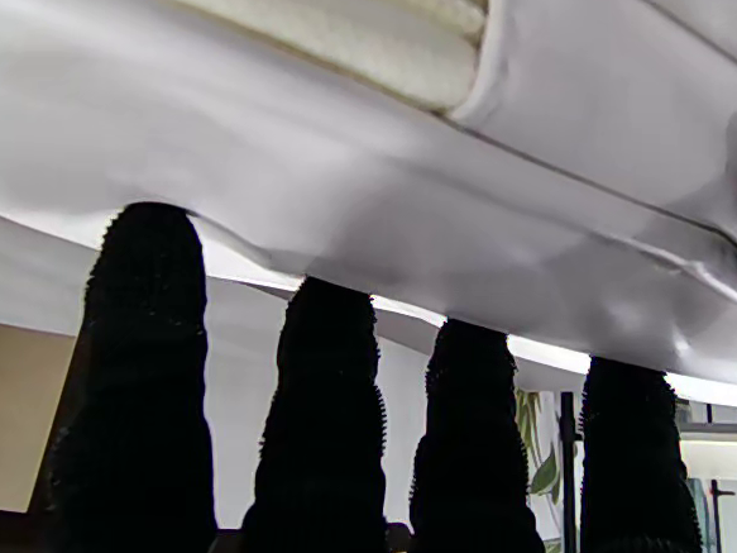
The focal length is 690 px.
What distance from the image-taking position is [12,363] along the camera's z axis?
41.3cm

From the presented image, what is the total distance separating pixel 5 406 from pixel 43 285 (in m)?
0.076

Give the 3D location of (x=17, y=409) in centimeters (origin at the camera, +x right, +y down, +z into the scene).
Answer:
(-19.7, 7.3, 40.8)

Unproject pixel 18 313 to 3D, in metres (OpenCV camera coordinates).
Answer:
(-0.206, 0.020, 0.421)

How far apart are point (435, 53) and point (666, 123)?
0.034m

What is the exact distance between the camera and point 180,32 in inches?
3.18

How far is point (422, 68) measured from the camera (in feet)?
0.277

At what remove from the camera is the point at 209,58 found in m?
0.083

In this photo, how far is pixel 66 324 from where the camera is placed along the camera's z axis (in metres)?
0.449

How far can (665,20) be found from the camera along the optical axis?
89 millimetres

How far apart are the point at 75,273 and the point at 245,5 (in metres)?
0.419

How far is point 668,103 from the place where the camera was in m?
0.091

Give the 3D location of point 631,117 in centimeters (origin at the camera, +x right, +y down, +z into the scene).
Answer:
(3.6, -2.2, 9.1)

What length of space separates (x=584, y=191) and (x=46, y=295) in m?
0.412

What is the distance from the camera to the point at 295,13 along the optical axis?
80 millimetres

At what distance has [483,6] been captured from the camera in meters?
0.082
